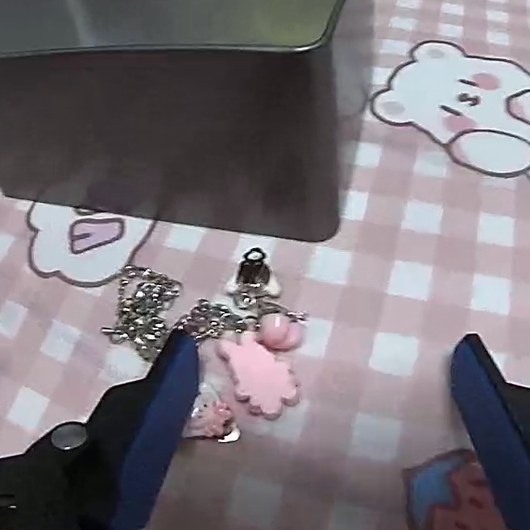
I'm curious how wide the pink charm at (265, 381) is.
1.5cm

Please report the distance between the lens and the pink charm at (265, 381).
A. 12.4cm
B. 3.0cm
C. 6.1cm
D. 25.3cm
A. 12.4cm

